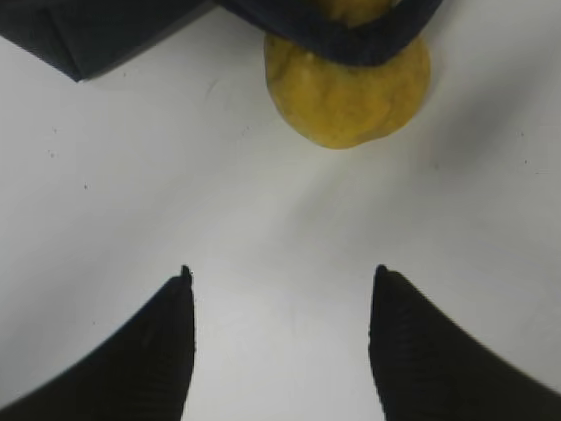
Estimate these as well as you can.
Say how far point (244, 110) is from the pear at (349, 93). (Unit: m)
It comes to 0.078 m.

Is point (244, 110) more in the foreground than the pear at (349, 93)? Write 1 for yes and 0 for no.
0

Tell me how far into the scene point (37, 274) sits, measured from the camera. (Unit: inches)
That's 10.2 in.

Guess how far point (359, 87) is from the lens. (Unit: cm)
18.7 cm or so.

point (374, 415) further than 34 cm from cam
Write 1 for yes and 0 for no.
0

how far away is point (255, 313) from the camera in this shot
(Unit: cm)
Looks like 24.4 cm.

